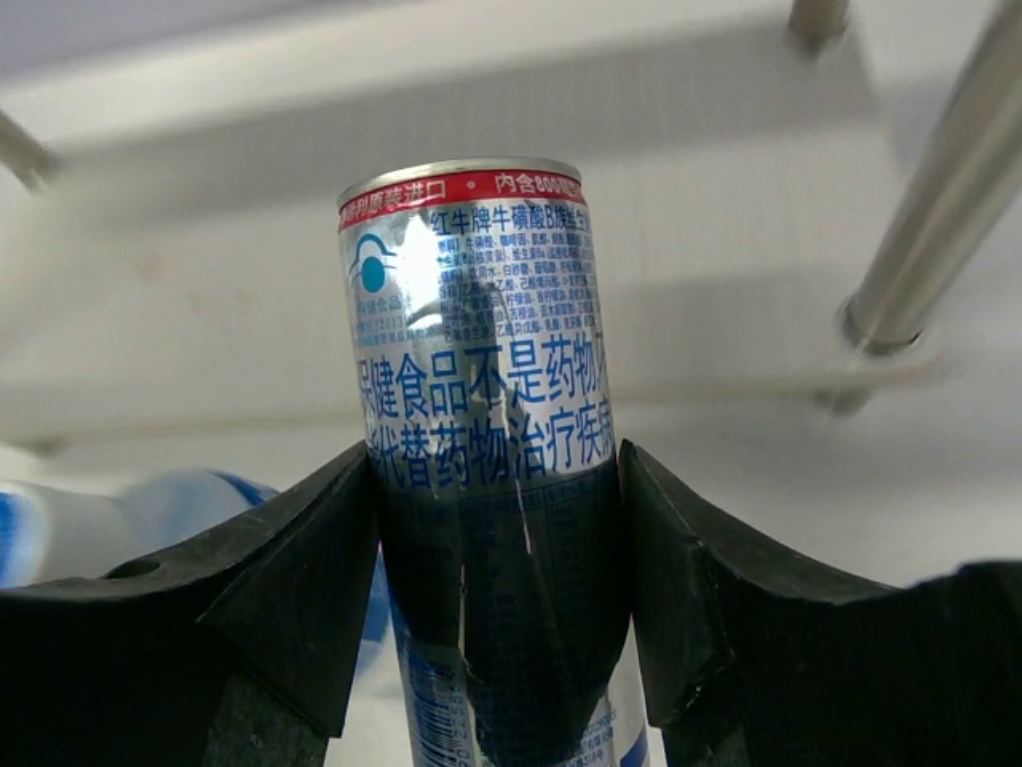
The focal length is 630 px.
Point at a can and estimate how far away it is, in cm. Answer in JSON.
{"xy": [470, 262], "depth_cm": 10.9}
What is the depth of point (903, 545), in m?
0.259
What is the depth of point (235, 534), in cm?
8.9
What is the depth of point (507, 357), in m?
0.109
